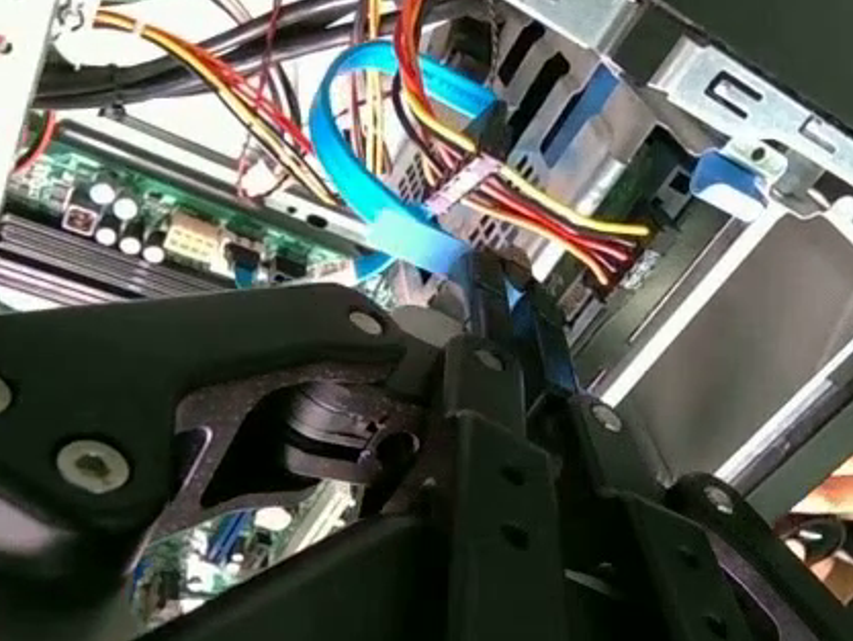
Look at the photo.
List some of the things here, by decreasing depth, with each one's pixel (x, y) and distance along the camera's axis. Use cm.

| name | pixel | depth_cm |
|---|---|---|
| green circuit board | [62, 173] | 30.1 |
| multicolored power cable | [262, 117] | 23.5 |

